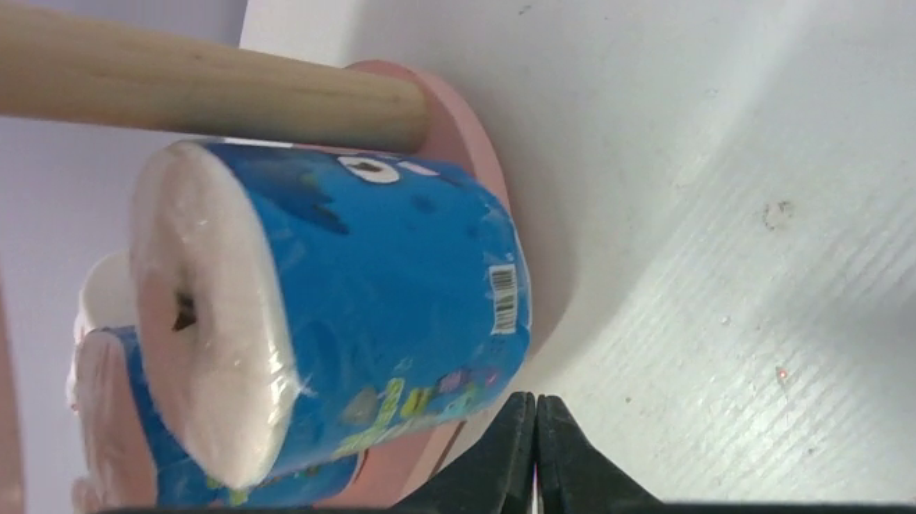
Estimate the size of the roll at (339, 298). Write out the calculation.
Actual size ~ 13.8 cm
Endpoints: (139, 324), (527, 275)
Size in pixels = sqrt((527 - 139)**2 + (324 - 275)**2) = 391 px
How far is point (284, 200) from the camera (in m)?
0.167
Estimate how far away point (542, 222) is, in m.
0.260
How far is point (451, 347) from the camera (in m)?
0.201
